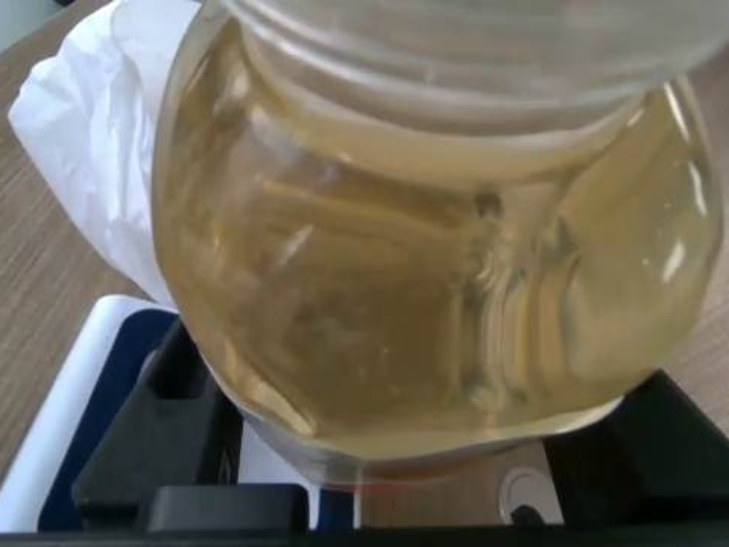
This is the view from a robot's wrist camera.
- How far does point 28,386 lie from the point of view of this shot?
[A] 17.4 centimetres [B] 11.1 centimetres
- A
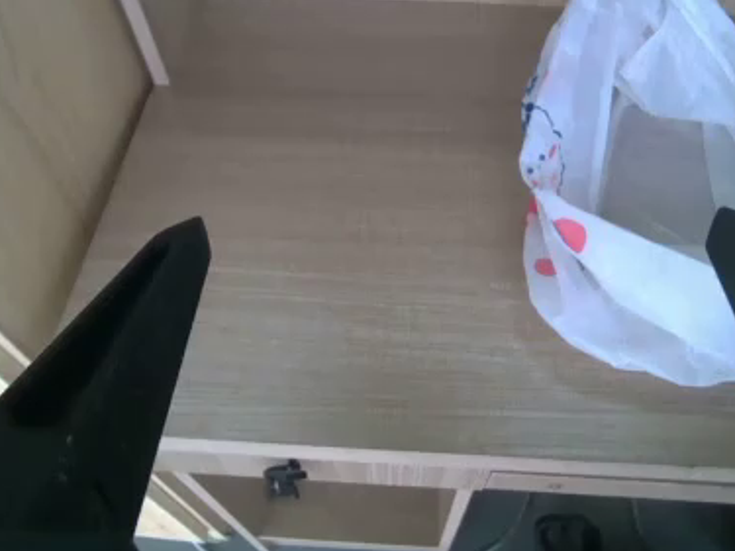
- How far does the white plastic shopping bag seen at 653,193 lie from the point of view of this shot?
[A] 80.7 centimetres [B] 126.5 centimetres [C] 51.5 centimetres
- C
